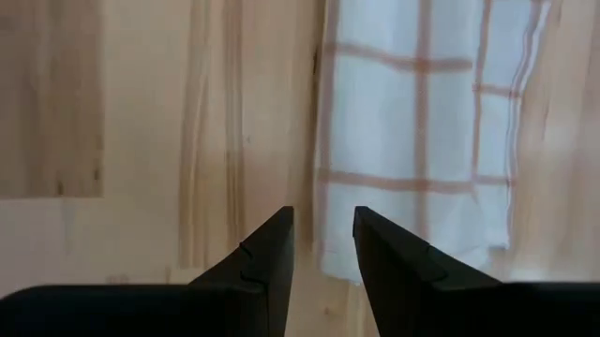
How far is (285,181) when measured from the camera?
161 mm

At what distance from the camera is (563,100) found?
0.241 meters

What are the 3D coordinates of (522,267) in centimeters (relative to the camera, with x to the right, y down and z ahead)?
(18.2, 8.0, 24.5)

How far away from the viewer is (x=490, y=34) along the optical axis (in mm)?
198

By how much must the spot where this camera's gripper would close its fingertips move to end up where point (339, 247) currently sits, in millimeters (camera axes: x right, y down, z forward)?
(12, 25, 59)

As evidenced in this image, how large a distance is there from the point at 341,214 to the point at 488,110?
0.130 meters

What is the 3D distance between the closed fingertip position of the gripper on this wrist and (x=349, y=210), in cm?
6.2

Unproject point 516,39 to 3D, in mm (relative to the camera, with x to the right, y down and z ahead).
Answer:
(149, -89, 206)

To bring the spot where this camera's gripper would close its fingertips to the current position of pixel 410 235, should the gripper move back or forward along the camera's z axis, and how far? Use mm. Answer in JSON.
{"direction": "back", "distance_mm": 28}

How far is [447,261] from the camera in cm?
6.7

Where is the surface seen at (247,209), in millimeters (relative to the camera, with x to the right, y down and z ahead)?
(-26, 20, 155)

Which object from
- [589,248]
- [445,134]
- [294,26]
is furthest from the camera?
[589,248]

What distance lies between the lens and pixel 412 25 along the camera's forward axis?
0.565 feet

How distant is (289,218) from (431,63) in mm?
143

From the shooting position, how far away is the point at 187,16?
0.134 m

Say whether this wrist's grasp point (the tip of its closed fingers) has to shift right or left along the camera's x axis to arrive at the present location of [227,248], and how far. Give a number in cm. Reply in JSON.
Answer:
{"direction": "left", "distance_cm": 4.7}

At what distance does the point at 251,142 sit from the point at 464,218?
151mm

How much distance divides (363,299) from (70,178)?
0.168m

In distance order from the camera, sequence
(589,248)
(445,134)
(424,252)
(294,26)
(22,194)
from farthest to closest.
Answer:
(589,248), (445,134), (294,26), (22,194), (424,252)

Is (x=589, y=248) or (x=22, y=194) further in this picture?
(x=589, y=248)

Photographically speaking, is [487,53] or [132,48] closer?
[132,48]

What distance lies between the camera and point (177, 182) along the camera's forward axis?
0.141 meters

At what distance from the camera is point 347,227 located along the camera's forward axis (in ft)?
0.553

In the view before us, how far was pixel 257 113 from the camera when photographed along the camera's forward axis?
15.1 cm

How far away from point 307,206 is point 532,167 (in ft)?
0.626

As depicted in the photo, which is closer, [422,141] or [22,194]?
[22,194]
